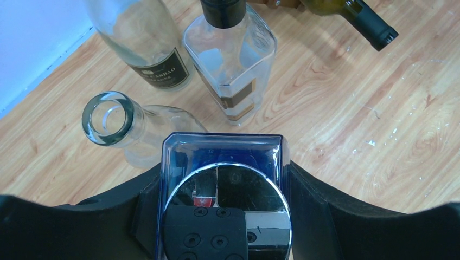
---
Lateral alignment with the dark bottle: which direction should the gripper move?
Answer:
Right.
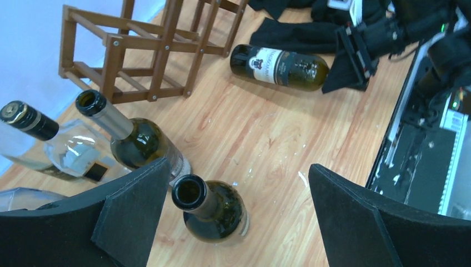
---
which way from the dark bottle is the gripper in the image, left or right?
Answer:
Right.
